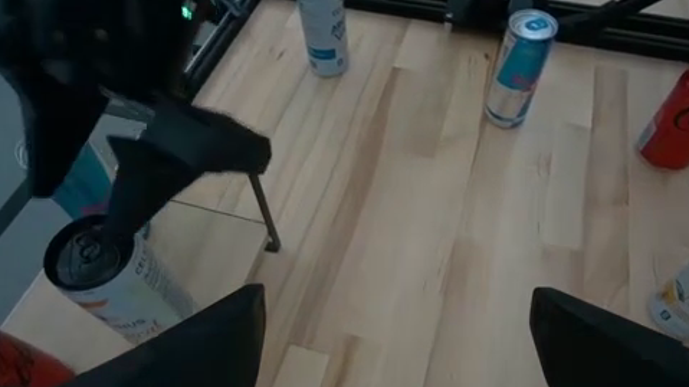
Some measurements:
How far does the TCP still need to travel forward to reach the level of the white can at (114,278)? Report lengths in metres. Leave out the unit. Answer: 0.155
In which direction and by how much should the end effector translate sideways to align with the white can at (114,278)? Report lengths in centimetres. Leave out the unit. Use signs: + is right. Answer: -16.3
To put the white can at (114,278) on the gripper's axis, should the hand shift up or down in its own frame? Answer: down
